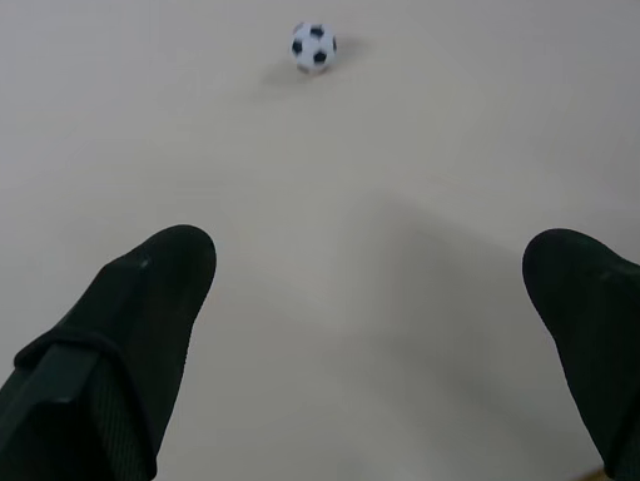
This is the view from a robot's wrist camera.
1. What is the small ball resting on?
The ball is resting on a plain, pale surface.
2. Which has the larger depth value, the spot at column 433, row 269 or the soccer ball @ column 312, row 48? Answer in a sentence.
Between the spot at column 433, row 269 and the soccer ball @ column 312, row 48, the one lying at greater depth is the soccer ball @ column 312, row 48.
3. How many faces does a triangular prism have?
Five faces
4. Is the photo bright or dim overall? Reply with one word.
Dim
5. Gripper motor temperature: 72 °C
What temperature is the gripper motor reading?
The gripper motor is reading 72 °C.
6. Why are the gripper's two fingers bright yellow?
They aren't yellow; they're very dark.
